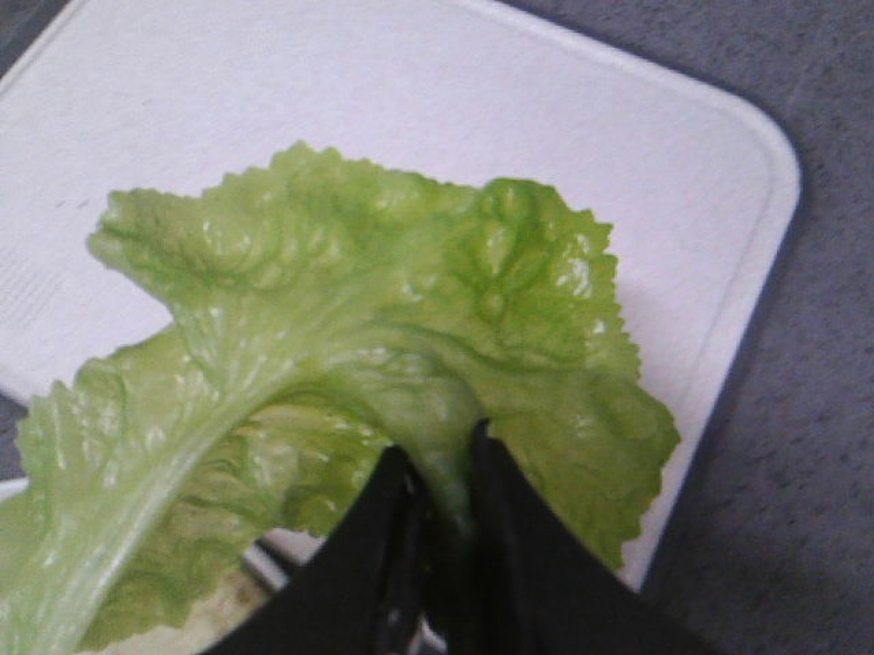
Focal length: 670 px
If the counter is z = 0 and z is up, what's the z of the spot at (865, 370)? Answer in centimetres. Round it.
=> about 0 cm
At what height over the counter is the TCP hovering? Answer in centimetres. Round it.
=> about 11 cm
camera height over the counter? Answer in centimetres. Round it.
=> about 23 cm
